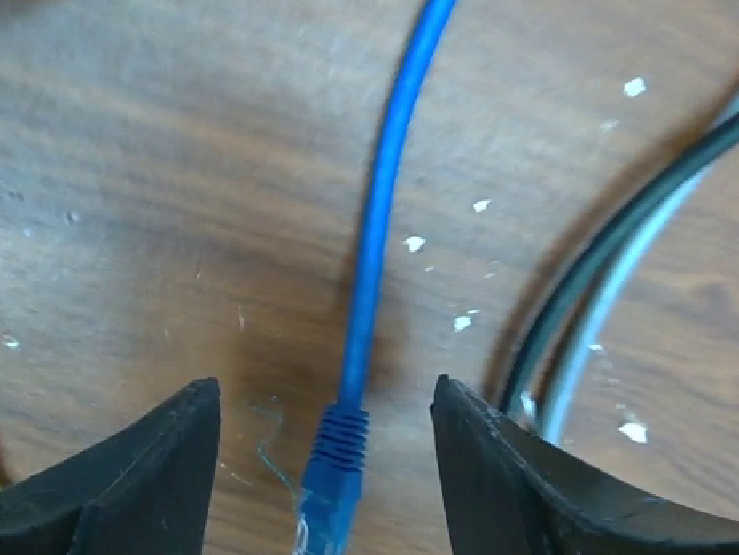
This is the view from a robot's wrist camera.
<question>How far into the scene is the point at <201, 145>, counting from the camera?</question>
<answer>In camera coordinates, the point at <201, 145> has a depth of 150 millimeters.</answer>
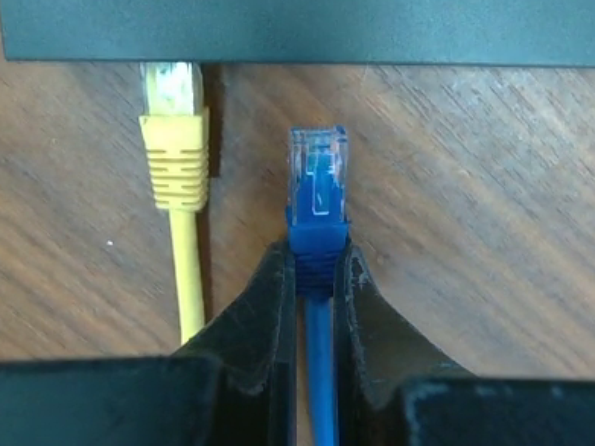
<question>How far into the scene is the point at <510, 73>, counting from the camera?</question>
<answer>In camera coordinates, the point at <510, 73> has a depth of 134 millimeters.</answer>
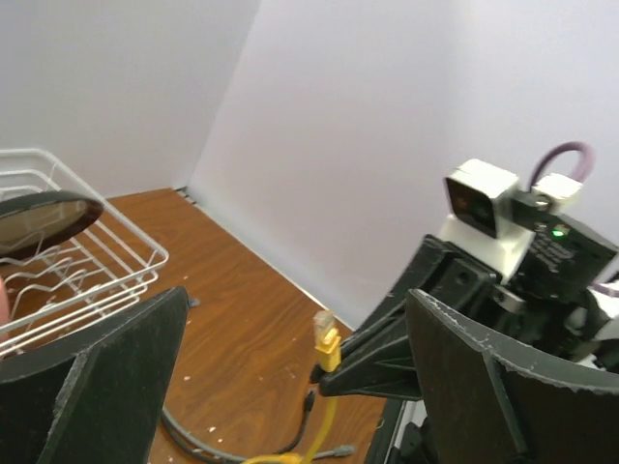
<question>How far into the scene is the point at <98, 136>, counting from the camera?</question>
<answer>In camera coordinates, the point at <98, 136> has a depth of 687 millimeters.</answer>
